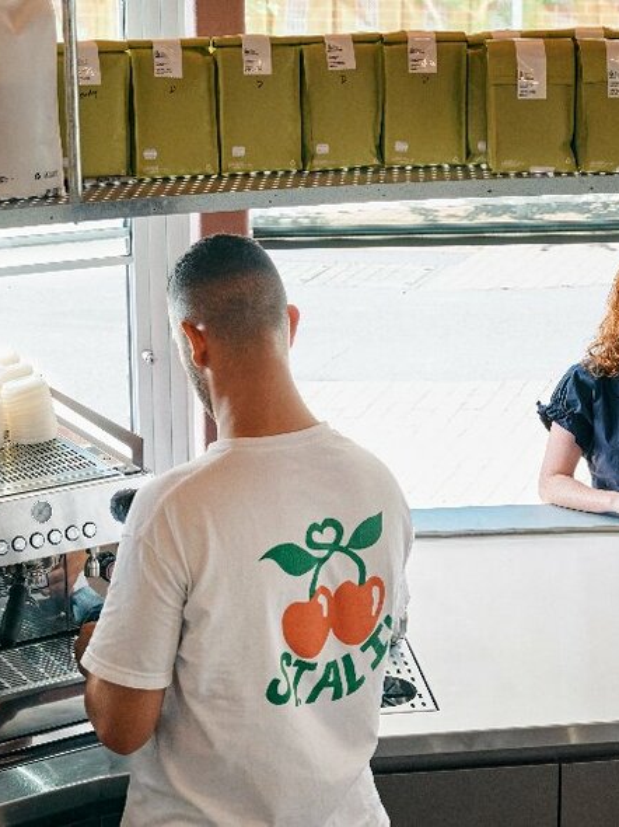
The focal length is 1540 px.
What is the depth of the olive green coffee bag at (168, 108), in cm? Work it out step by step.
Endpoints: (171, 39), (177, 177)
Actual size ≈ 25.5 cm
Size in pixels = √((177 − 171)² + (177 − 39)²) = 138 px
Depth = focal length × actual size / size in pixels = 1540 × 25.5 / 138 = 284.6 cm
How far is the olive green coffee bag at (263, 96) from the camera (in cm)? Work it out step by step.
Endpoints: (255, 34), (261, 173)
Actual size ≈ 25.7 cm
Size in pixels = √((261 − 255)² + (173 − 34)²) = 139 px
Depth = focal length × actual size / size in pixels = 1540 × 25.7 / 139 = 284.7 cm
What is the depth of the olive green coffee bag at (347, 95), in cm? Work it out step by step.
Endpoints: (342, 34), (342, 169)
Actual size ≈ 25.3 cm
Size in pixels = 169 − 34 = 135 px
Depth = focal length × actual size / size in pixels = 1540 × 25.3 / 135 = 288.6 cm
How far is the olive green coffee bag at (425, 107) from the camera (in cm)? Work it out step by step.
Endpoints: (425, 32), (425, 167)
Actual size ≈ 25.5 cm
Size in pixels = 167 − 32 = 135 px
Depth = focal length × actual size / size in pixels = 1540 × 25.5 / 135 = 290.9 cm
